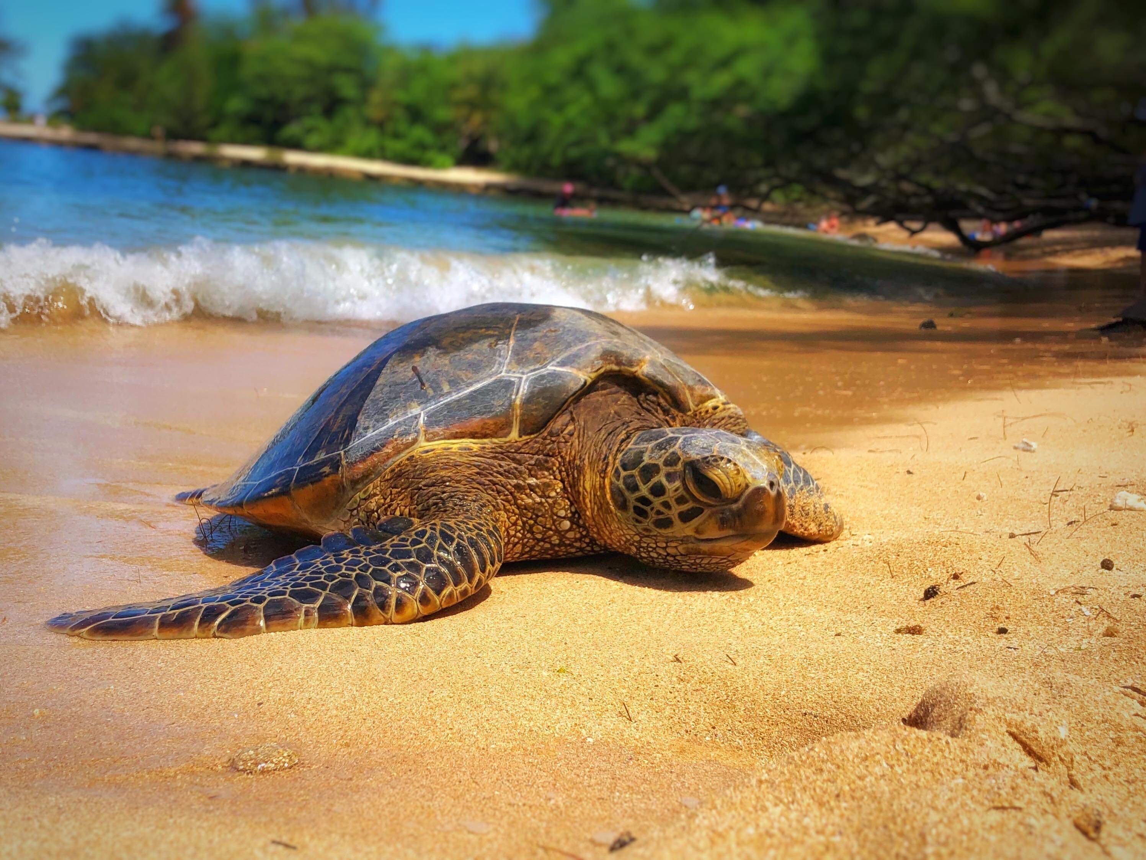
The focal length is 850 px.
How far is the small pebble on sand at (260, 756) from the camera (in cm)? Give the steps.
Edge pixels: (229, 762), (298, 755)
Real size ≈ 12.4 cm
Apparent size = √((298 - 229)² + (762 - 755)²) = 69 px
Distance from the camera = focal length × real size / apparent size = 850 × 12.4 / 69 = 152.8 cm
